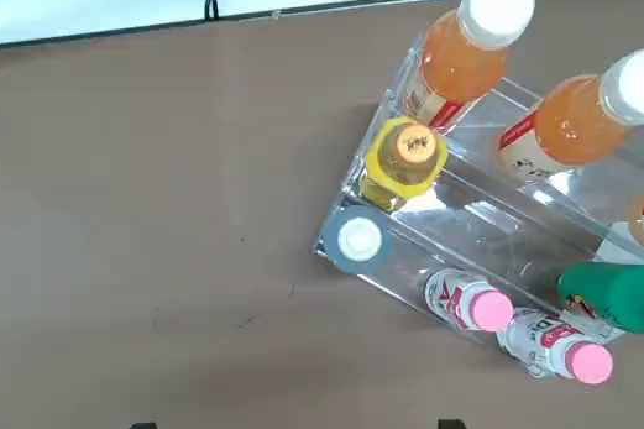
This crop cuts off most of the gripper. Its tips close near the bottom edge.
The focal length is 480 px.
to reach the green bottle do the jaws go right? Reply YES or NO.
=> YES
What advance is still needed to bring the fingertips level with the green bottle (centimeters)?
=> 27.2
